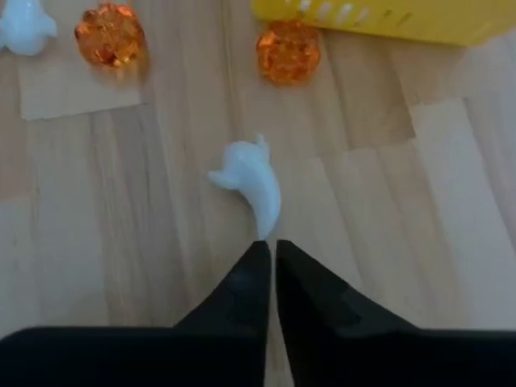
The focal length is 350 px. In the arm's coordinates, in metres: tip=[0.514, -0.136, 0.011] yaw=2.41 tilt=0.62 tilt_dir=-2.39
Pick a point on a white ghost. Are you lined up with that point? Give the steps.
White ghost: pixel (251, 184)
Spot straight below the gripper: (268, 255)
Offset right in the picture ≈ -0.006 m
Offset up in the picture ≈ 0.023 m
Picture right, in the arm's axes = (cos(yaw), sin(yaw)) = (cos(2.41), sin(2.41)) = (-0.744, 0.668)
Picture up, in the arm's axes = (-sin(yaw), cos(yaw)) = (-0.668, -0.744)
Move = offset right × picture right + offset up × picture up = -0.006 × (-0.744, 0.668) + 0.023 × (-0.668, -0.744) = (-0.011, -0.021) m
Goal = tip + move = (0.514, -0.136) + (-0.011, -0.021) = (0.503, -0.157) m
Length of the move = √((-0.011)² + (-0.021)²) = 0.024 m
Lined up (within 0.02 m)? 0.024 ≥ 0.02, so no
